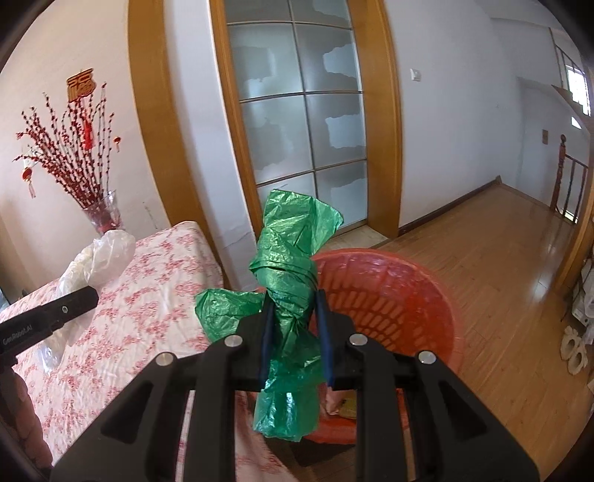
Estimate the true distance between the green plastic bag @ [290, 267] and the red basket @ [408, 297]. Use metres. 0.286
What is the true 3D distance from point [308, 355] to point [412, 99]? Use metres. 1.645
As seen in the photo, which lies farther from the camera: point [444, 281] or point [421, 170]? point [421, 170]
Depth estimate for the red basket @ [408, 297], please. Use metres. 0.320
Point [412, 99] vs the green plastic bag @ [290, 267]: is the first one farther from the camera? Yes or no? yes
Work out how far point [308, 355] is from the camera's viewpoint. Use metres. 0.103
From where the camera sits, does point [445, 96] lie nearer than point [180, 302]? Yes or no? no
